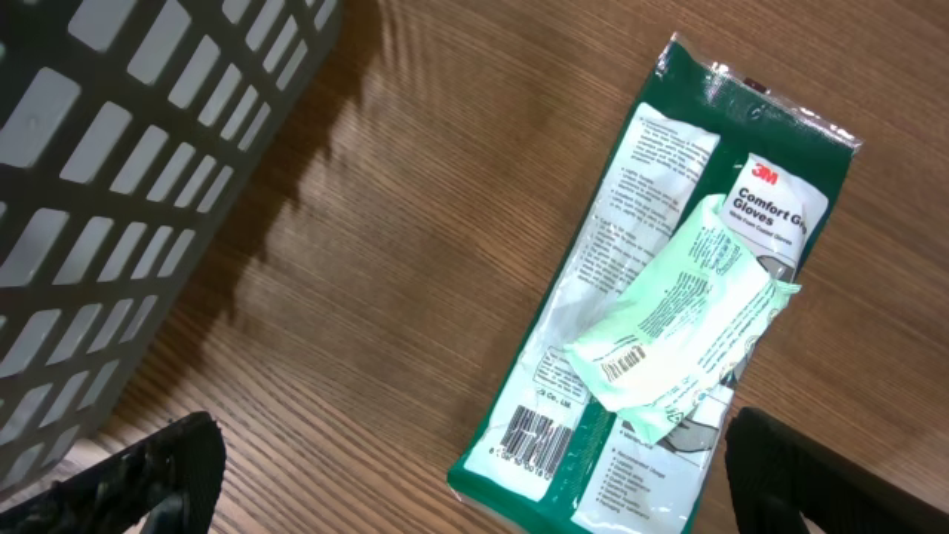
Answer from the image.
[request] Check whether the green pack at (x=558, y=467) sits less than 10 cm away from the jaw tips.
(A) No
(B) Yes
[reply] (A)
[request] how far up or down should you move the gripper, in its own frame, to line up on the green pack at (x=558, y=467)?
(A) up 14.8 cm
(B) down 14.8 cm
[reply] (B)
